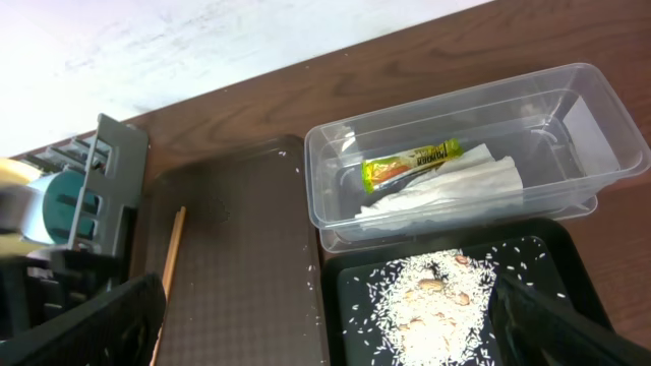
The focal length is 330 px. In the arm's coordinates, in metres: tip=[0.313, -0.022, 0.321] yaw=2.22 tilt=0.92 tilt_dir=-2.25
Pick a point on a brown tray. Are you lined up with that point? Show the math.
Brown tray: pixel (245, 314)
Where the gripper would land, going straight down: (409, 333)
Gap right in the image: about -0.209 m
Gap up in the image: about 0.023 m
Image right, in the arm's axes = (cos(yaw), sin(yaw)) = (cos(2.22), sin(2.22)) = (-0.605, 0.797)
Image up, in the arm's axes = (-sin(yaw), cos(yaw)) = (-0.797, -0.605)
Move = gap right * image right + gap up * image up = -0.209 * (-0.605, 0.797) + 0.023 * (-0.797, -0.605) = (0.108, -0.180) m
Goal = tip + move = (0.313, -0.022) + (0.108, -0.180) = (0.421, -0.202) m
Length of the move = sqrt(0.108^2 + (-0.180)^2) = 0.210 m
Lined up (within 0.02 m)? 0.210 >= 0.02, so no
